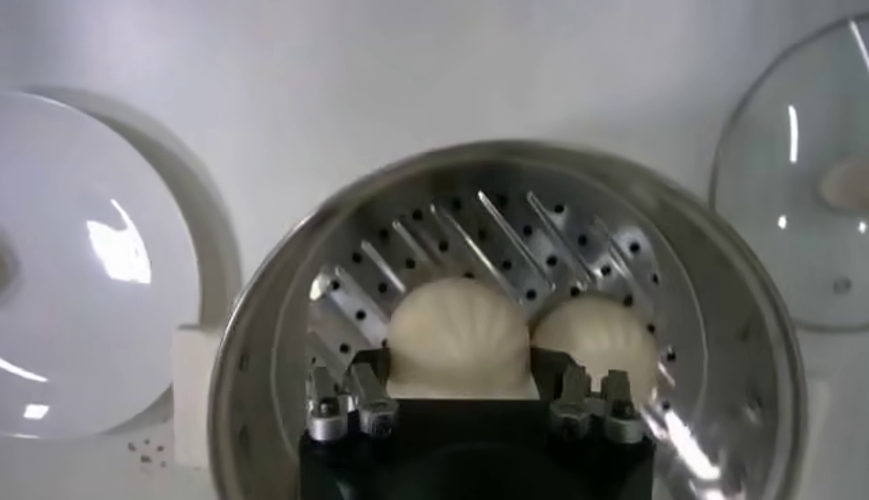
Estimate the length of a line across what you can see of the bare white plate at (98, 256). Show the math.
True span: about 29.5 cm
Edges: (100, 122), (100, 431)
Span in pixels = 431 - 122 = 309 px
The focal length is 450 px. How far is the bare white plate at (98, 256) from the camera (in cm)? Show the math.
Distance from the camera = focal length * true span / span in pixels = 450 * 29.5 / 309 = 43.0 cm
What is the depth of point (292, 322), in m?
0.28
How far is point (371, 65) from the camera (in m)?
0.40
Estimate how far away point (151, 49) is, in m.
0.39
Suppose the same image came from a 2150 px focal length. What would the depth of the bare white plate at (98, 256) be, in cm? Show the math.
Distance from the camera = focal length * true span / span in pixels = 2150 * 29.5 / 309 = 205.3 cm
